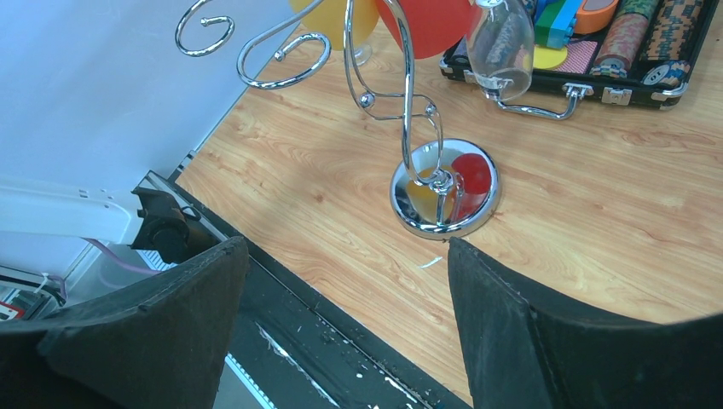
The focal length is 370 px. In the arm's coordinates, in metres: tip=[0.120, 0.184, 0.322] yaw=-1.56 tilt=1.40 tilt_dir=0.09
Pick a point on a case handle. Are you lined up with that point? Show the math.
Case handle: pixel (578, 91)
Where the gripper would land if it went straight down: (462, 346)
Error right in the image ≈ 0.183 m
Error up in the image ≈ 0.281 m
Image right, in the arm's axes = (cos(yaw), sin(yaw)) = (cos(-1.56), sin(-1.56)) = (0.011, -1.000)
Image up, in the arm's axes = (-sin(yaw), cos(yaw)) = (1.000, 0.011)
Move = error right × image right + error up × image up = 0.183 × (0.011, -1.000) + 0.281 × (1.000, 0.011) = (0.283, -0.180) m
New position = tip + move = (0.120, 0.184) + (0.283, -0.180) = (0.403, 0.004) m
Distance to move = √(0.283² + (-0.180)²) = 0.335 m
Lined up (within 0.02 m)? 0.335 ≥ 0.02, so no
